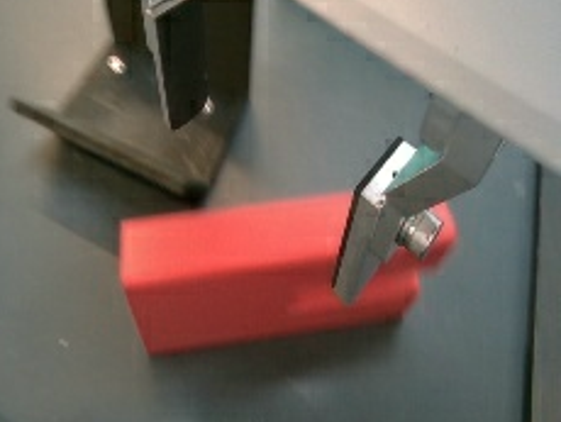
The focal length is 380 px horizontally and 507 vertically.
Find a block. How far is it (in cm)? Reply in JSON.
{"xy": [257, 271], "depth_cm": 16.7}
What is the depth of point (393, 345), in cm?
21.8
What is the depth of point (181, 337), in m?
0.20
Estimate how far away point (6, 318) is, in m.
0.22
